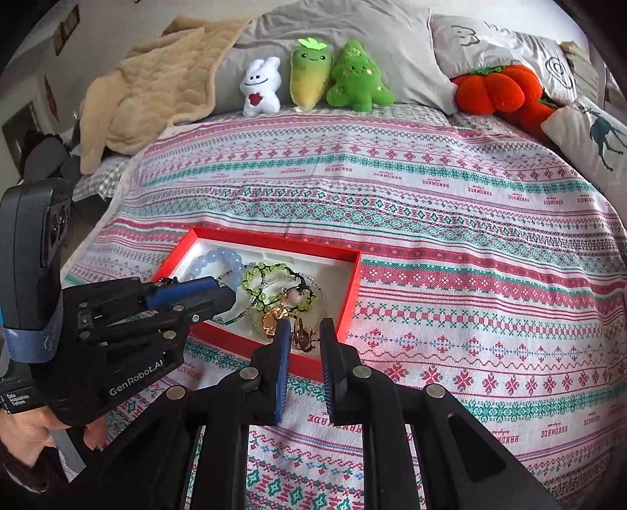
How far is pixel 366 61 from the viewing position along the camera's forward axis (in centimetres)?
42.0

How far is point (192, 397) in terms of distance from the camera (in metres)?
0.07

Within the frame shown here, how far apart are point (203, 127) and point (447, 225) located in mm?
561

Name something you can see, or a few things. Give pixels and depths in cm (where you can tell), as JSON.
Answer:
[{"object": "green tree", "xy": [356, 78], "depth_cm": 44.2}, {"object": "beige blanket", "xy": [156, 82]}, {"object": "small gold earring", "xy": [301, 337], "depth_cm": 16.4}, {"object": "orange pumpkin", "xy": [493, 88]}, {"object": "yellow-green radish", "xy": [309, 74], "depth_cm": 47.1}, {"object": "white rabbit", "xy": [260, 88], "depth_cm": 52.1}]

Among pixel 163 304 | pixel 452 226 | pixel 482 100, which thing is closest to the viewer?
pixel 163 304

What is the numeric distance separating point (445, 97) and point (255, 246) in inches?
28.42

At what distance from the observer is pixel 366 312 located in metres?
0.21

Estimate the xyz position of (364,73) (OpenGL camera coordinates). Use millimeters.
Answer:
(139, 461, -431)

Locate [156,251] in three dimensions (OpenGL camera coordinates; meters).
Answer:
(-0.208, 0.019, -0.288)

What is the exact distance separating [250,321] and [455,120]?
752 millimetres

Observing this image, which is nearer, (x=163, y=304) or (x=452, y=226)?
(x=163, y=304)

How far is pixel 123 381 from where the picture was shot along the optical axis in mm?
77

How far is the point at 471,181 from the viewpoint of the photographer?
27.7cm

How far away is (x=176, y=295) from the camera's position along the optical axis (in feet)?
0.52

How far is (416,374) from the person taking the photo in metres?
0.15

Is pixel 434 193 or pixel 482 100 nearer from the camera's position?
pixel 434 193

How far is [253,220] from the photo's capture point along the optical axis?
0.30 meters

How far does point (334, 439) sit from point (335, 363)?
10.7 centimetres
